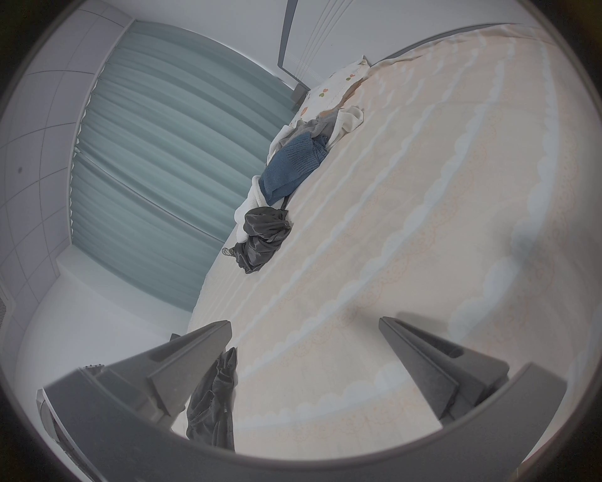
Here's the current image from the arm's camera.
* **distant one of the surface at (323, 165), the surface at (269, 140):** the surface at (269, 140)
